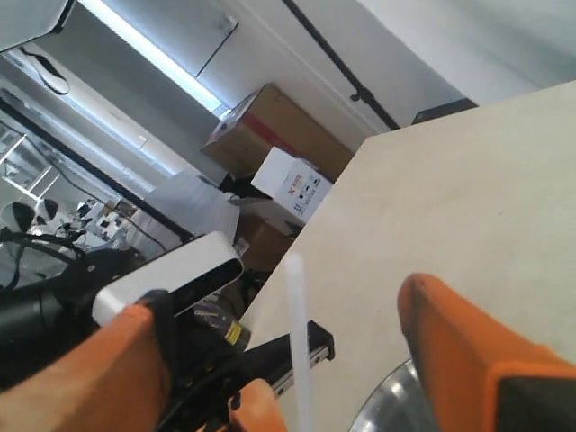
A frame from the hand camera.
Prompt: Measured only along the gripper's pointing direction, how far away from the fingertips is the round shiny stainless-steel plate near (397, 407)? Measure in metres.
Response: Still 0.246 m.

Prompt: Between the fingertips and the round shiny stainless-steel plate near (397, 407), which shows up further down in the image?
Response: In the image, the round shiny stainless-steel plate near (397, 407) appears further down.

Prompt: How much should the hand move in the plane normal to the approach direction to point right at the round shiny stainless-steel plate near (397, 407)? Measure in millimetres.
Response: You'd move 112 mm to the right and 281 mm down.

